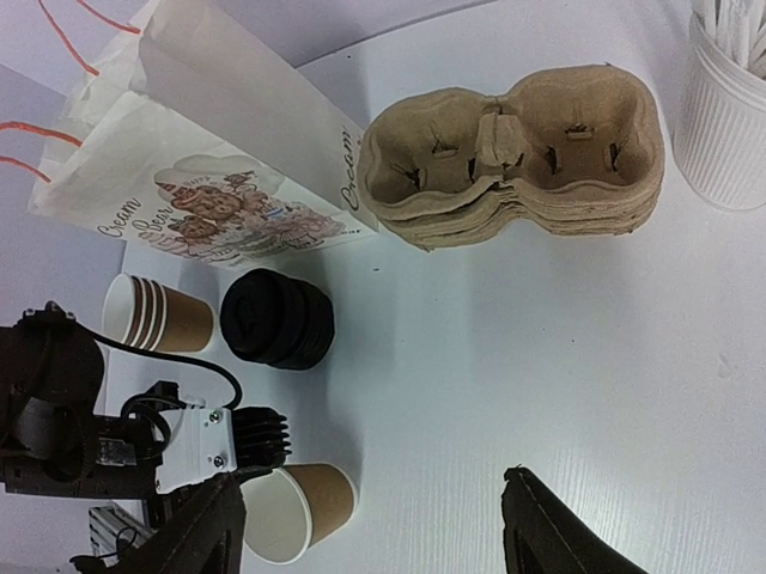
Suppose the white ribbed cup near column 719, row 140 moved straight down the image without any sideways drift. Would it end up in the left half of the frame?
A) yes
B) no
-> B
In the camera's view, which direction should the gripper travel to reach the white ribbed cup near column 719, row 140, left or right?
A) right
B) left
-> A
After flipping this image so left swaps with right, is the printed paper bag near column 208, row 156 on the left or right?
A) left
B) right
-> B
